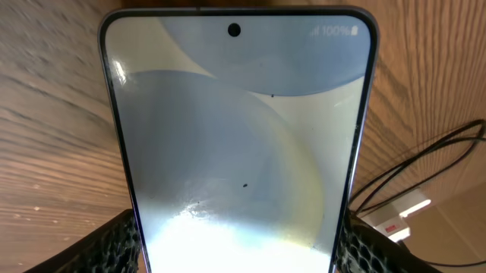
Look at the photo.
What horizontal-and-vertical displacement aligns the gripper with the phone at pixel (238, 83)? 0.000 meters left and 0.055 meters up
